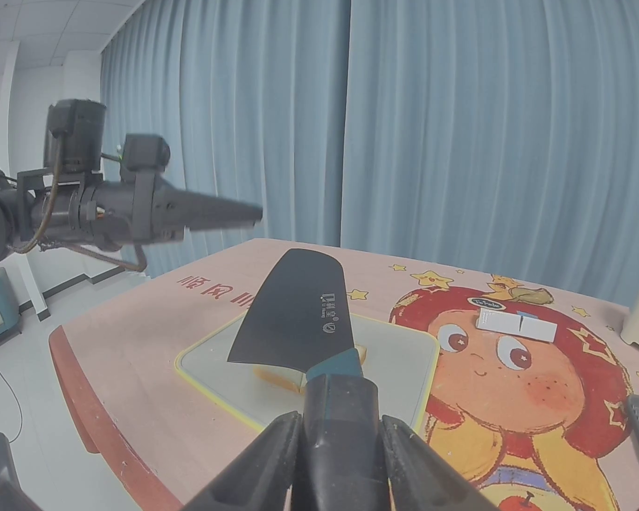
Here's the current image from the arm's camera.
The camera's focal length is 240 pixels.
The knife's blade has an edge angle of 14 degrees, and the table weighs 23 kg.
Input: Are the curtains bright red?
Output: No, the curtains are blue-grey.
Input: How far from the camera would you say the spot near (277, 375) is in cm?
Output: 20.7 cm
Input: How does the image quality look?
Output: Hazy and low in contrast
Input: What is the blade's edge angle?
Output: 14 degrees
Input: I'd like the distance from the camera to pixel (430, 300). (Unit: cm)
Output: 35.8 cm
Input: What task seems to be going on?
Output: A robot seems to be using a knife to cut something on a board.
